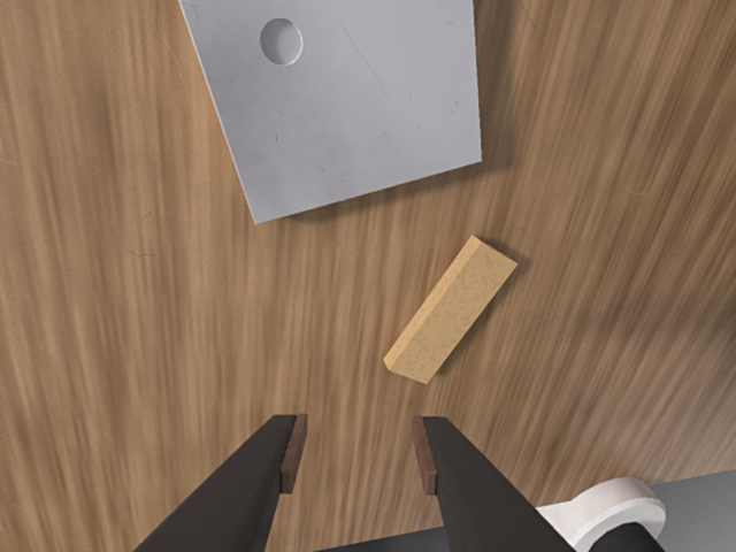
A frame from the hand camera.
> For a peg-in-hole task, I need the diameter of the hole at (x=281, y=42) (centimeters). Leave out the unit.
1.2
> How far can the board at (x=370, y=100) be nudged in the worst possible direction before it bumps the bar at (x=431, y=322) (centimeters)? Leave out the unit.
3.6
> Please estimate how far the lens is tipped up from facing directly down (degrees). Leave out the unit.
32
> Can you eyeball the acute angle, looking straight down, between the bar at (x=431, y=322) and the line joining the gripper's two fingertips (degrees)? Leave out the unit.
58
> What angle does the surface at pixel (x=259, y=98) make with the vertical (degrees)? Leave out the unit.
90
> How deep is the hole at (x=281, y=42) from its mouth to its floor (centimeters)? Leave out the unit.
0.3
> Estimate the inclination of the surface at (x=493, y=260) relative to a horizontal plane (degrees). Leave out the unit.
0
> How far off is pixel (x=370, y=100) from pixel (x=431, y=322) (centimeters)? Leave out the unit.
9.9
